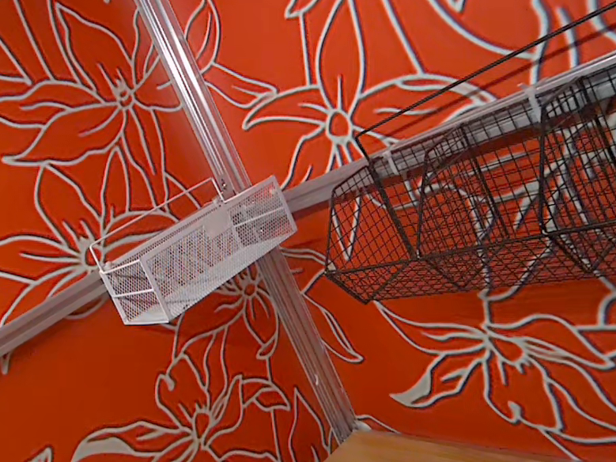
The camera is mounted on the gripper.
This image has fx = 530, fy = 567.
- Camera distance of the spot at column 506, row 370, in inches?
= 30.1
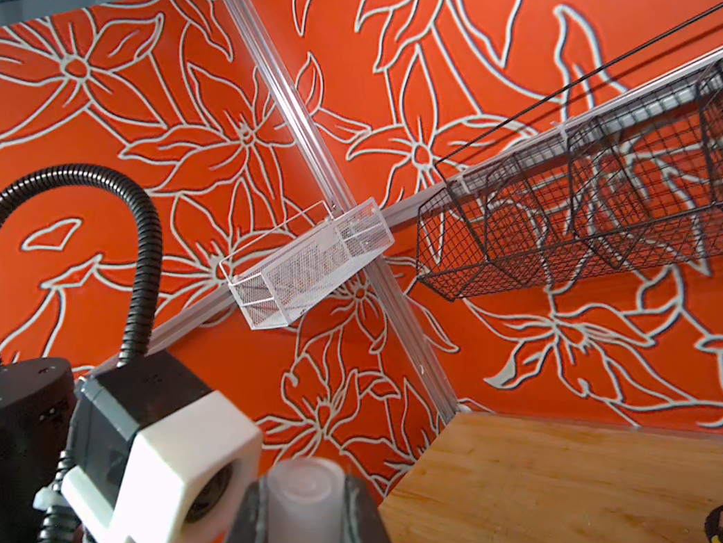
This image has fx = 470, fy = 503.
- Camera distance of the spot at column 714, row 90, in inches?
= 18.1
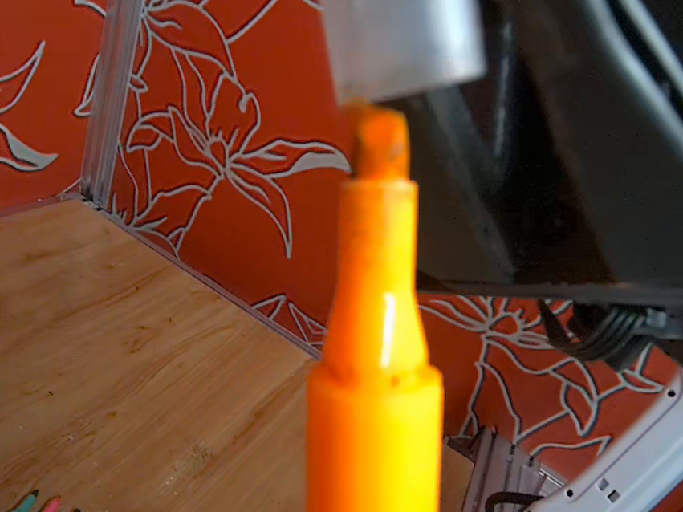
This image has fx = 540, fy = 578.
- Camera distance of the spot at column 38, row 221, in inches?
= 30.7
